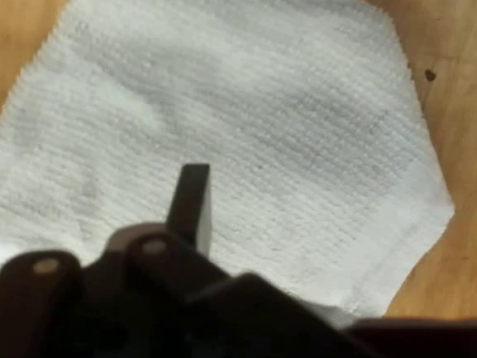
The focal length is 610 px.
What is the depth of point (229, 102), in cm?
29.1
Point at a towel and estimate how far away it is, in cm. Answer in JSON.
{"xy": [226, 73], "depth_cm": 28.7}
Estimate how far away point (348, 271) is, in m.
0.32
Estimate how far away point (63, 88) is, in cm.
28.2
